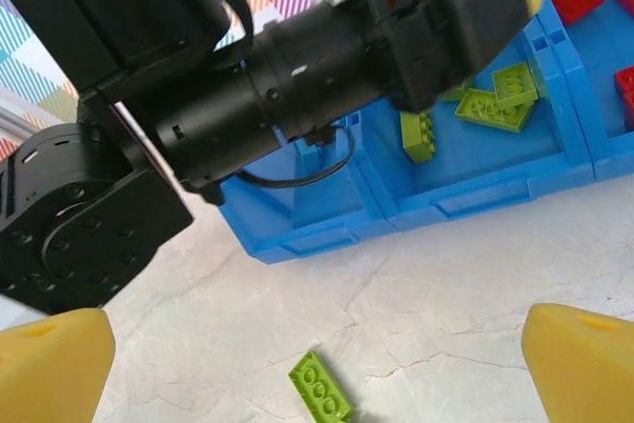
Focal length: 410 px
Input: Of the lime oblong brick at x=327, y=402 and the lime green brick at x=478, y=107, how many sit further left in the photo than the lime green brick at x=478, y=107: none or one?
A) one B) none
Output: A
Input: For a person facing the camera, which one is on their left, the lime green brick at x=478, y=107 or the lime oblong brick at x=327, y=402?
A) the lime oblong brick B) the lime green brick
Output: B
